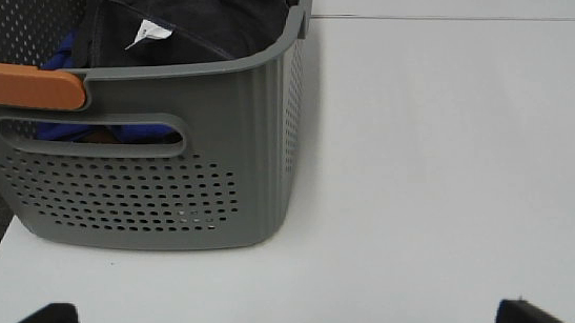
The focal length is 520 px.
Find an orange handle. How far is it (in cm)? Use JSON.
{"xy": [15, 84], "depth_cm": 29.8}
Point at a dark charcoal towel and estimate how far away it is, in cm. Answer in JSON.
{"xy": [189, 9], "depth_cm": 52.0}
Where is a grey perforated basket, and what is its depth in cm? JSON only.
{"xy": [164, 193], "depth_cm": 38.3}
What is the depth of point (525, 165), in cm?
51.2
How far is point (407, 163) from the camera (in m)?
0.517
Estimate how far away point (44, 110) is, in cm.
32.1
